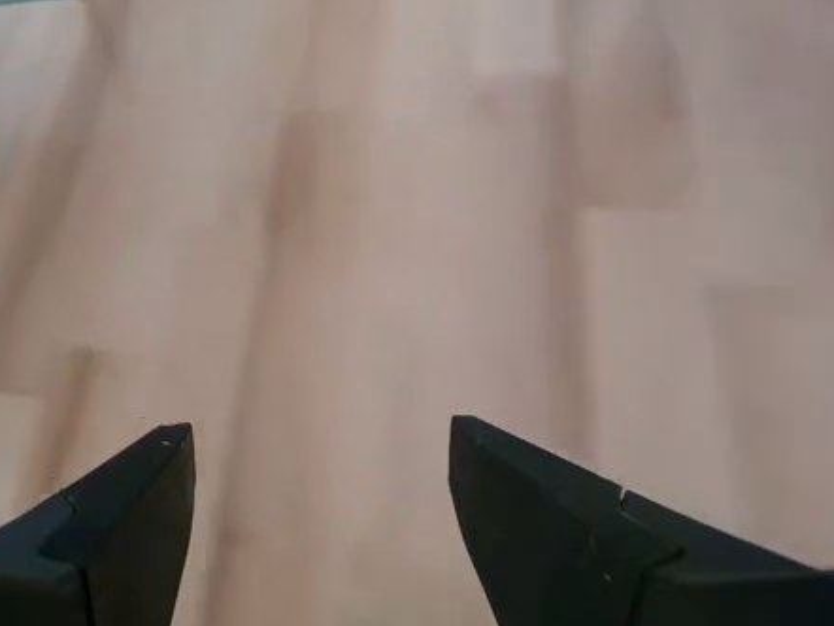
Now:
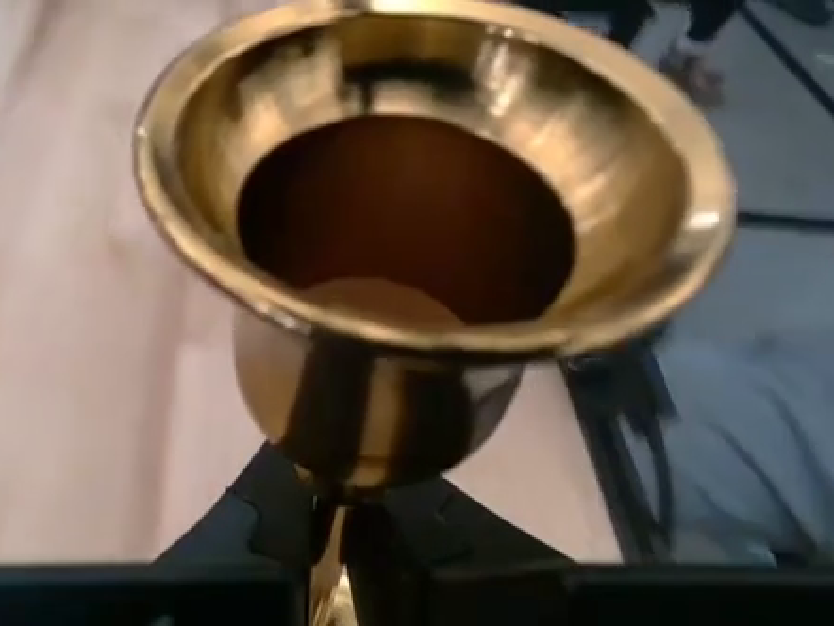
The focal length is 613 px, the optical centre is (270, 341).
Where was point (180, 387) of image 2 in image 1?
[588, 255]
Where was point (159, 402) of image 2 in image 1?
[566, 273]
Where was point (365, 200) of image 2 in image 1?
moved
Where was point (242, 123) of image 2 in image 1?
moved
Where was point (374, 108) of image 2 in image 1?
moved
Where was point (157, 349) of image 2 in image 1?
[553, 213]
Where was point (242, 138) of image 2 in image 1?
moved
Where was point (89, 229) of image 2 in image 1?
[445, 79]
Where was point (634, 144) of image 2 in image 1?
moved
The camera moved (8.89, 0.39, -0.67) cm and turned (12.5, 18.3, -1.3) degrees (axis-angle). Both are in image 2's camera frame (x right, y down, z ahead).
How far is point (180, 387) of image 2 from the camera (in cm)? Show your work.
Match in image 1: (588, 255)
Lens distortion: small
With the camera's turn undone = (588, 255) rotated by (-12.5, -18.3, 1.3) degrees = (367, 397)
Disparity in x = 367 - 180 = 187 px
Pixels from centre = 367 - 270 = 97 px
Depth = (focal length * move right - pixels from centre * move ahead) / disparity = (613 * 8.89 - 97 * (-0.67)) / 187 = (5449.57 - (-64.99)) / 187 = 5514.56 / 187 = 29.5 cm
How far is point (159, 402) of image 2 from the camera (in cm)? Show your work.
Match in image 1: (566, 273)
Lens distortion: small
With the camera's turn undone = (566, 273) rotated by (-12.5, -18.3, 1.3) degrees = (350, 412)
Disparity in x = 350 - 159 = 191 px
Pixels from centre = 350 - 270 = 80 px
Depth = (focal length * move right - pixels from centre * move ahead) / disparity = (613 * 8.89 - 80 * (-0.67)) / 191 = (5449.57 - (-53.6)) / 191 = 5503.17 / 191 = 28.8 cm
